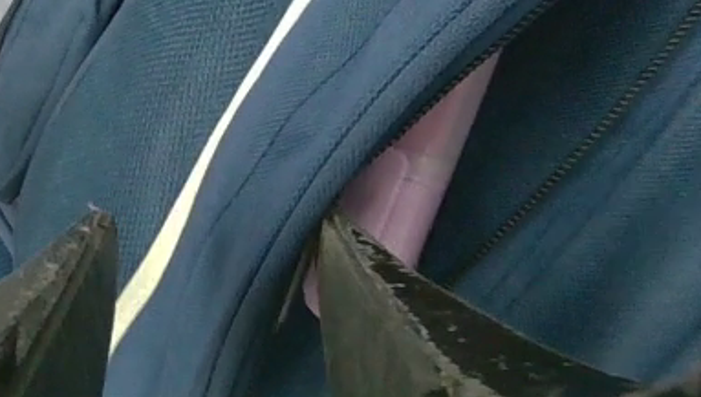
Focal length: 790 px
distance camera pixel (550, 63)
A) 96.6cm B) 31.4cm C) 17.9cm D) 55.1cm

C)

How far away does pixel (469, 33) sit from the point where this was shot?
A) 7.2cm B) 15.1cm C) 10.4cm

B)

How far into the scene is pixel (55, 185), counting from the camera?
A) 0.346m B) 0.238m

B)

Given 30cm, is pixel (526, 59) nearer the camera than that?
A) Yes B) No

A)

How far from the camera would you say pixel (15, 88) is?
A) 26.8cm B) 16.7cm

A)

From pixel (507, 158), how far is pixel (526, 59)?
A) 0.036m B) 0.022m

B)

